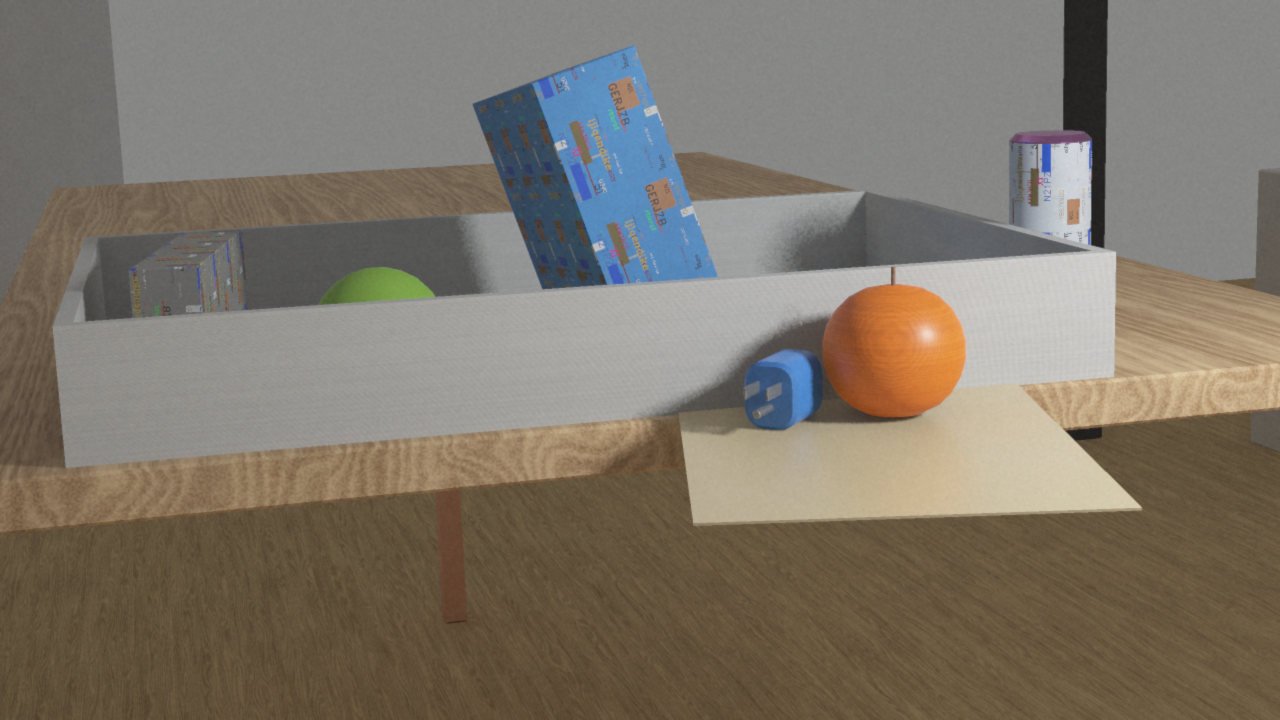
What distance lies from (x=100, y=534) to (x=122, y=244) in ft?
8.39

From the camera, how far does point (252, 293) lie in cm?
138.0

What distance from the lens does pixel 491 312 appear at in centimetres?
102.6

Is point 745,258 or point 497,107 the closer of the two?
point 497,107

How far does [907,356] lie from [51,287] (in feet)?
3.00

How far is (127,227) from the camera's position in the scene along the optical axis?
6.780ft

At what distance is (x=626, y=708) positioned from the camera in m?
2.76

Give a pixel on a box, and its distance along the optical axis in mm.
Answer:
(594, 177), 1086 mm

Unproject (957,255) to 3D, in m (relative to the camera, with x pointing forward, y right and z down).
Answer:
(1.313, 0.221, -0.073)

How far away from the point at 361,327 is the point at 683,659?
201.7 cm

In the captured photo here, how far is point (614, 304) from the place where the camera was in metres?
1.04

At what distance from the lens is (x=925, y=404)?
39.83 inches

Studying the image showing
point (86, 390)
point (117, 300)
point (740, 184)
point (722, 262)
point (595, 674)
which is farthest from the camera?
point (595, 674)

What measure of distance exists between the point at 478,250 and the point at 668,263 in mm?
343

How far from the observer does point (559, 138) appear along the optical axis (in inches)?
42.49

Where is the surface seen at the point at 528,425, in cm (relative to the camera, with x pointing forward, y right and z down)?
(104.2, -6.2, 3.6)

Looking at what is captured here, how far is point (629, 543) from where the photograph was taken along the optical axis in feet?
11.77

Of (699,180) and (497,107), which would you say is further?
(699,180)
